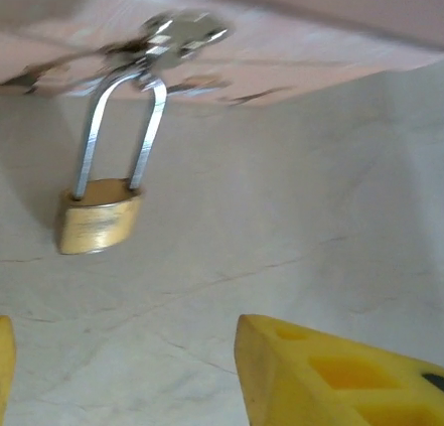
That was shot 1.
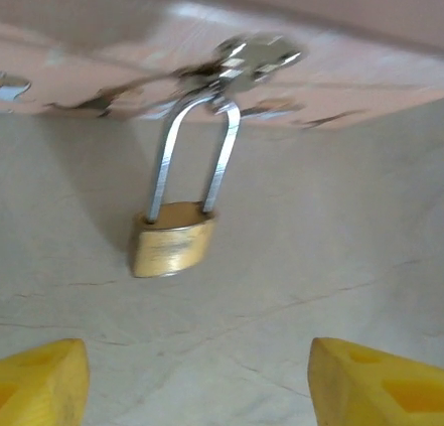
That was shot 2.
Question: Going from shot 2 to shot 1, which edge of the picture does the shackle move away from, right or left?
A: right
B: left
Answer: A

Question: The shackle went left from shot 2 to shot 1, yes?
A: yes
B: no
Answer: A

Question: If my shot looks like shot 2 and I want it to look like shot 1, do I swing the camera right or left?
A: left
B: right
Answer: B

